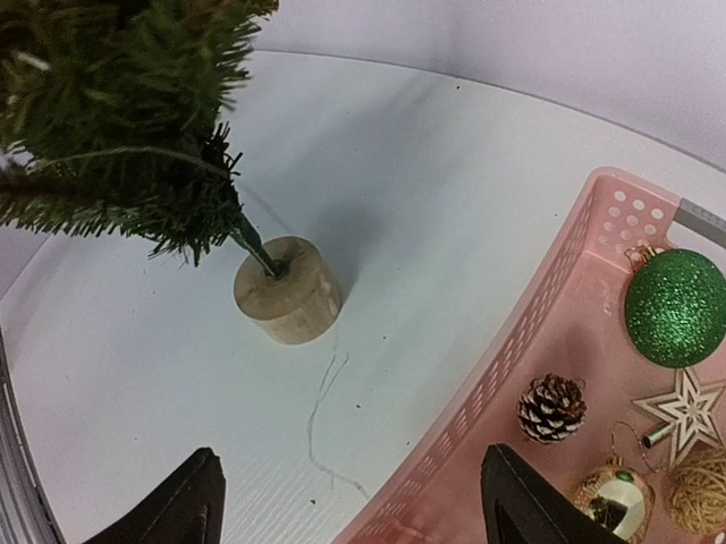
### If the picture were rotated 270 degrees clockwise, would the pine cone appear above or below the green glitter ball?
below

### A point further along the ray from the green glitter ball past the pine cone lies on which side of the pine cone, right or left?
left

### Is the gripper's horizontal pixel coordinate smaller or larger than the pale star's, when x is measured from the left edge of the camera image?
smaller

